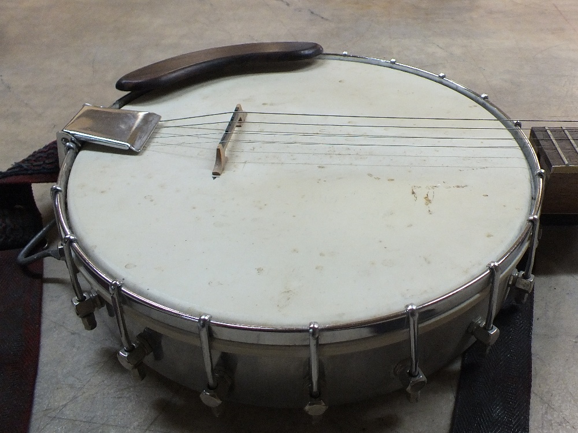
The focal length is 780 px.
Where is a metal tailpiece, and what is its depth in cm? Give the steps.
Location: (110, 127)
Endpoints: (63, 128), (154, 127)
Size in the image = √((154 − 63)² + (128 − 127)²) = 91 px
True size ≈ 6.2 cm
Distance = focal length × true size ÷ size in the image = 780 × 6.2 ÷ 91 = 53.1 cm
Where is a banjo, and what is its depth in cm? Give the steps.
Location: (295, 222)
Endpoints: (55, 212), (537, 229)
Size in the image = √((537 − 55)² + (229 − 212)²) = 482 px
True size ≈ 29.4 cm
Distance = focal length × true size ÷ size in the image = 780 × 29.4 ÷ 482 = 47.6 cm
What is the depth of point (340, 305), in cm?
42.1
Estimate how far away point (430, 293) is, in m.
0.426
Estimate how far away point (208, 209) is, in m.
0.477
